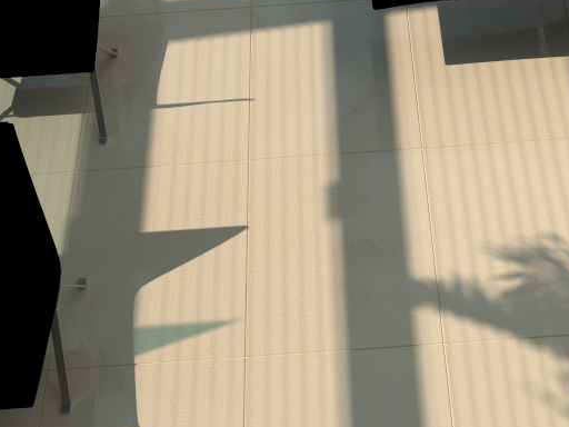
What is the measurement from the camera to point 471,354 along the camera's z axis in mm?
3884

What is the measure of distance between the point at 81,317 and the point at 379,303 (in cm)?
127

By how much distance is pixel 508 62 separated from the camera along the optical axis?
5.06 m

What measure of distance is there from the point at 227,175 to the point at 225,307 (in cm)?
78

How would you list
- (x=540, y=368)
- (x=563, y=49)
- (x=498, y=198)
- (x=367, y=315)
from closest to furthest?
1. (x=540, y=368)
2. (x=367, y=315)
3. (x=498, y=198)
4. (x=563, y=49)

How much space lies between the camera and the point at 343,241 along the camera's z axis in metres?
4.37

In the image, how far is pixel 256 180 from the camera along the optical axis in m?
4.69

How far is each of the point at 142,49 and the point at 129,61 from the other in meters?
0.11

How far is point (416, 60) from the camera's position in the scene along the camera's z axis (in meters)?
5.14

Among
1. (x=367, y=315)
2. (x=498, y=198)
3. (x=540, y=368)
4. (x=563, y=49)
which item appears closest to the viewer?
(x=540, y=368)

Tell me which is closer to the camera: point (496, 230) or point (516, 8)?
point (496, 230)

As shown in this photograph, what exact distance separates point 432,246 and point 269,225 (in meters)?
0.74

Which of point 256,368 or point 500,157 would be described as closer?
point 256,368

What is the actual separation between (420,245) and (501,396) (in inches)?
33.7

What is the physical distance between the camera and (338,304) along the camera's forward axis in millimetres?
4141

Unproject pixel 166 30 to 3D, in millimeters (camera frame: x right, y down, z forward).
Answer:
(-603, -920, 5504)

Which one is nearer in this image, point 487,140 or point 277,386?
point 277,386

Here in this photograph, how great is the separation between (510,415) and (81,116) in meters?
2.66

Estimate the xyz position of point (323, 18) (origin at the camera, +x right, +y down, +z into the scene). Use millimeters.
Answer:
(219, -993, 5445)

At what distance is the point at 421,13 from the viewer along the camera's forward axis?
17.7 ft

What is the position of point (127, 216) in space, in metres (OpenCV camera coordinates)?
(-0.71, 0.02, 4.62)

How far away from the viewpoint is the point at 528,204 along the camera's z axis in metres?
4.41

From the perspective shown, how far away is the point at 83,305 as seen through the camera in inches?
169
